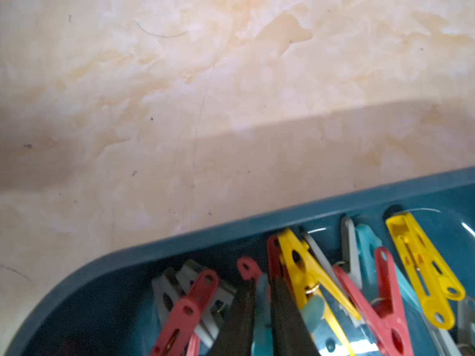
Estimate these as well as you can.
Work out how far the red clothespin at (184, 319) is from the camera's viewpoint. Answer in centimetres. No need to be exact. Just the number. 9
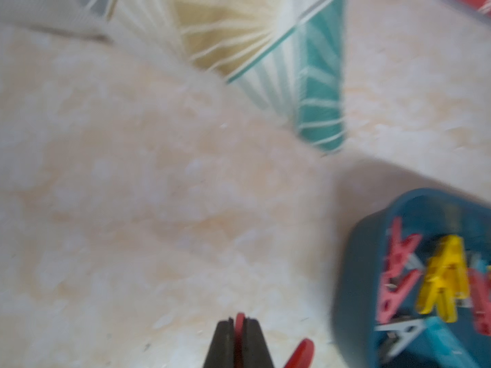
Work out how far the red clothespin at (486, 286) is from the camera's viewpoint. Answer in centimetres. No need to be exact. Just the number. 22
